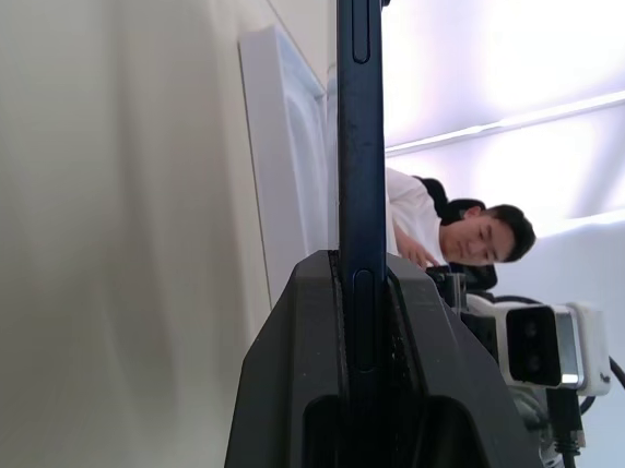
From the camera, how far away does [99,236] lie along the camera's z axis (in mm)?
132

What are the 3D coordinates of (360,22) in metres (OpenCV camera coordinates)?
(0.009, -0.041, 0.082)

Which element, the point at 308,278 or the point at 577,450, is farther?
the point at 577,450

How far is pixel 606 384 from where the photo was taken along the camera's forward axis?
0.212 m

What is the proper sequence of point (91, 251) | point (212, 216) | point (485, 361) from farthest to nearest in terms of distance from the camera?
point (212, 216) → point (91, 251) → point (485, 361)

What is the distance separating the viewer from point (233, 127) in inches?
9.73

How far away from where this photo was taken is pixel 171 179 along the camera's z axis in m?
0.175

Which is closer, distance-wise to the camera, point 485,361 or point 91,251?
point 485,361

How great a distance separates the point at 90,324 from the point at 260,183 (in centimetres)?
13.7

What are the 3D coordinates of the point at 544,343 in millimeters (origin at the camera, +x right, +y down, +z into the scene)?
(122, 58, 226)

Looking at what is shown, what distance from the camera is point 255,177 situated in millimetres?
245

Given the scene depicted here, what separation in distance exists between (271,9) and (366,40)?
0.983 ft

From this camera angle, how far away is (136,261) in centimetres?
14.5

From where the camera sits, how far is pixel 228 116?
0.243 metres

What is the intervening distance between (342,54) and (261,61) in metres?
0.178

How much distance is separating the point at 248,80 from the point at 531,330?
212 mm

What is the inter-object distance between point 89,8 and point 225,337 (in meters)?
0.138

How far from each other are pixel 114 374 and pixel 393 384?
0.093 m

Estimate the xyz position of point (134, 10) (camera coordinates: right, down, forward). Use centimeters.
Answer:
(-7.1, -9.0, 16.8)

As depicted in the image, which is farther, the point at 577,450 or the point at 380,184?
the point at 577,450

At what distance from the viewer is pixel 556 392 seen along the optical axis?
0.233 meters

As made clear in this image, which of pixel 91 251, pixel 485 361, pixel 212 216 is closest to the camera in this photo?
pixel 485 361

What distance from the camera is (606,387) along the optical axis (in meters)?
0.212
